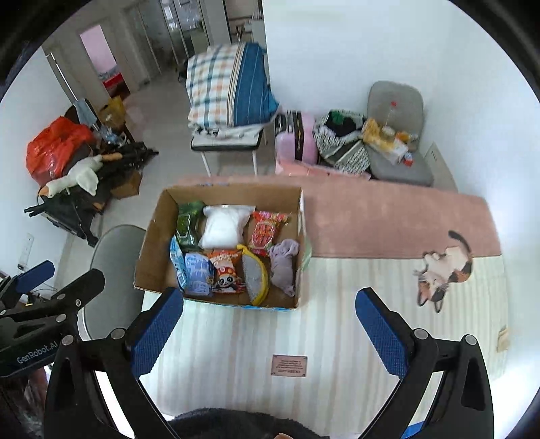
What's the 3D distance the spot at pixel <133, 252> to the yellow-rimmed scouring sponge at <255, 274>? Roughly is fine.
about 0.36 m
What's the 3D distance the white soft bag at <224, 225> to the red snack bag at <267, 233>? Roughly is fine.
about 0.10 m
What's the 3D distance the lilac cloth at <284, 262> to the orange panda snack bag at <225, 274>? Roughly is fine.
about 0.12 m
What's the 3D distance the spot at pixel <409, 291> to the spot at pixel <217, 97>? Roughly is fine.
about 1.22 m
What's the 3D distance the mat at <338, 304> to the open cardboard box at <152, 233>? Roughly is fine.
about 0.45 m
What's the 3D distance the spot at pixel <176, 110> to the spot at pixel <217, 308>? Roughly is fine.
about 2.65 m
